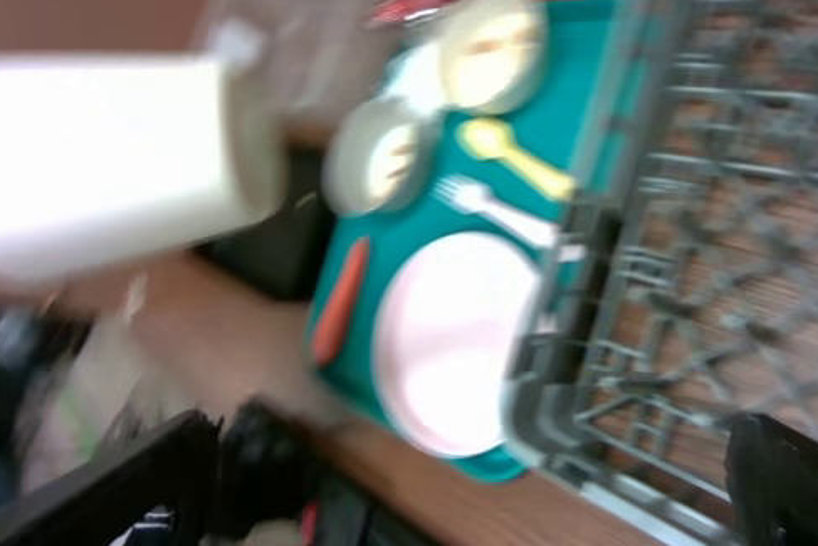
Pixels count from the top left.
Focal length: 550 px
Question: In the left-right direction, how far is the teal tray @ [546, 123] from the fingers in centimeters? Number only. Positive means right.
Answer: 6.2

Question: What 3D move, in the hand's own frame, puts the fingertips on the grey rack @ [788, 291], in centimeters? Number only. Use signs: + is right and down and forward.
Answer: 19.4, 9.7, 22.2

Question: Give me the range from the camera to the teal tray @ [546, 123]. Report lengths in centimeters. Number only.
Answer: 48.0

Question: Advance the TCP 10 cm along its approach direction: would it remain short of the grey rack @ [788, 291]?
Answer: Yes

